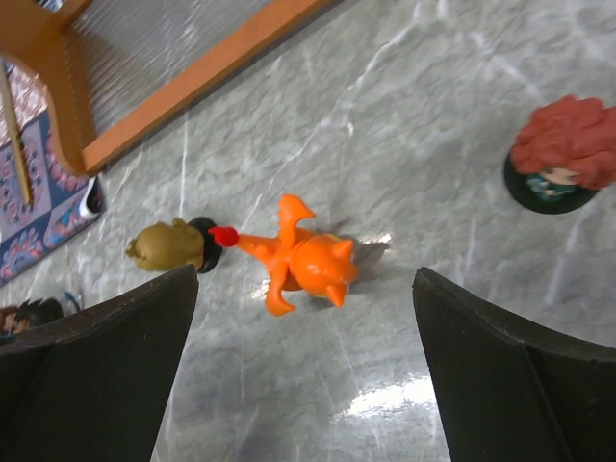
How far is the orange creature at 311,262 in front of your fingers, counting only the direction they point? The orange creature at 311,262 is 46 millimeters ahead.
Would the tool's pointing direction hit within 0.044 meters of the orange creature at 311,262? No
